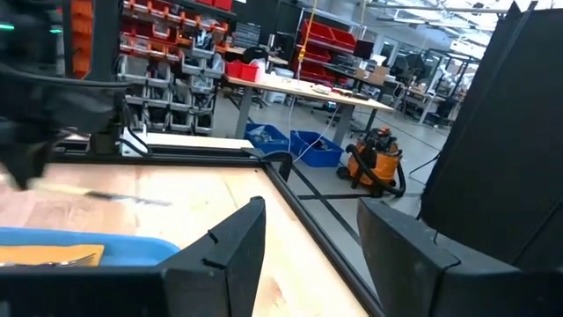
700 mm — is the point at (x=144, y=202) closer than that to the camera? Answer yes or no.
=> Yes
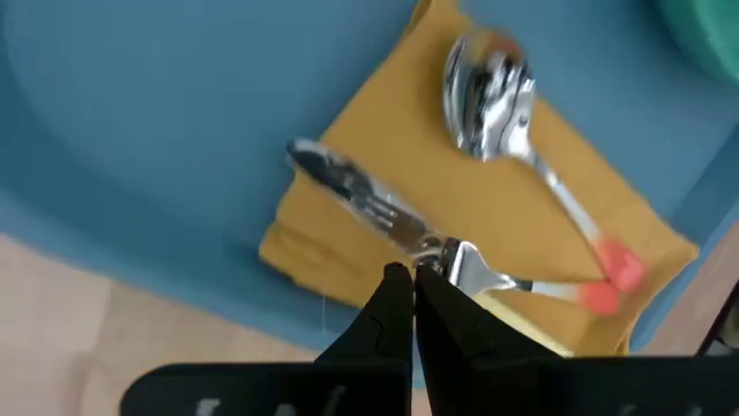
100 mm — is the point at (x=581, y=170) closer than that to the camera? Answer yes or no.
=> No
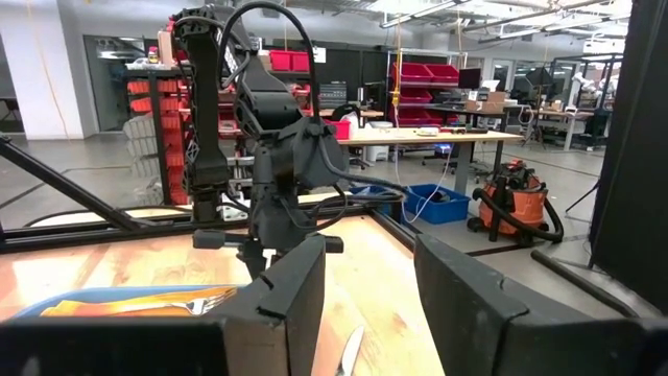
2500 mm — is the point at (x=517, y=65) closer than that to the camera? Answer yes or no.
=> No
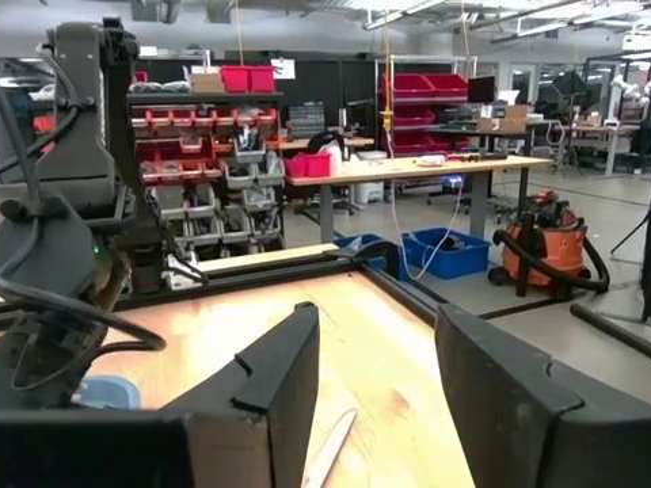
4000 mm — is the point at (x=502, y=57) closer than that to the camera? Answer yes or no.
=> No
